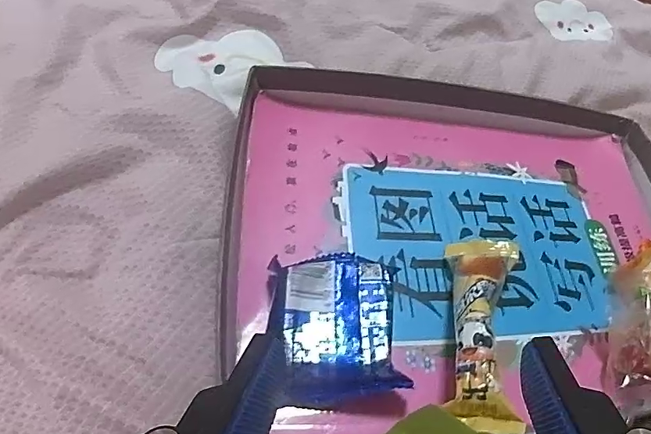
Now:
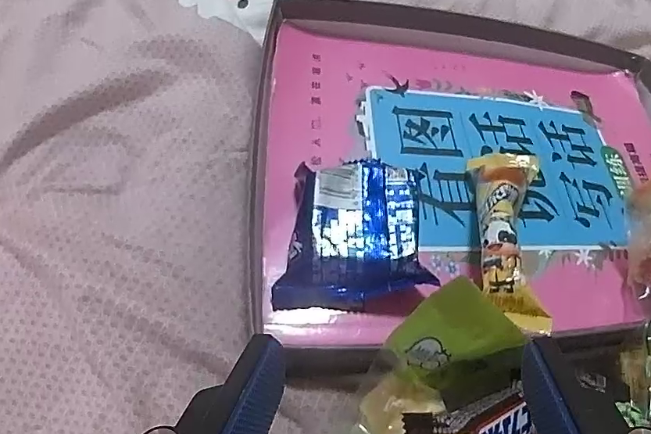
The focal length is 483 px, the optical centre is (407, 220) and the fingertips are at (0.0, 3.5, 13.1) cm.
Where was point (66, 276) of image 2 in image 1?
[43, 368]
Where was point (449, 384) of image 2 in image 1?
out of view
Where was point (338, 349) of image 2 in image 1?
out of view
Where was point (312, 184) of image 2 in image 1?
[284, 284]
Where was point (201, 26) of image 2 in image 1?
[175, 97]
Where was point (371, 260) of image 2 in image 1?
[343, 365]
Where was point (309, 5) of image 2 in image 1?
[286, 75]
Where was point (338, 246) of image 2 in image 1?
[310, 352]
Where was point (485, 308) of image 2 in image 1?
[456, 423]
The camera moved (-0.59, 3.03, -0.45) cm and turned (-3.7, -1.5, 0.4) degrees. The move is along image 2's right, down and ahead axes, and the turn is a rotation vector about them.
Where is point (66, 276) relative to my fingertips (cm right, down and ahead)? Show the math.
Match in image 1: (43, 368)
Lens distortion: too large to triangulate
Depth by eye ≈ 17.1 cm
Right of the camera ≈ -14.8 cm
Down from the camera ≈ 2.4 cm
Offset = (right, down, depth) - fingertips = (-14.8, 2.4, 17.1) - (0.0, 3.5, 13.1) = (-14.8, -1.1, 4.0) cm
Would the fingertips close on that exact spot? no
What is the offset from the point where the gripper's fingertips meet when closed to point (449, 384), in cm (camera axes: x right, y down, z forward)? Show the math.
Match in image 1: out of view, so can't triangulate
Depth by eye ≈ 16.7 cm
Right of the camera ≈ 1.5 cm
Down from the camera ≈ 5.9 cm
Offset = (right, down, depth) - fingertips = (1.5, 5.9, 16.7) - (0.0, 3.5, 13.1) = (1.5, 2.4, 3.6) cm
Would the fingertips close on that exact spot? no
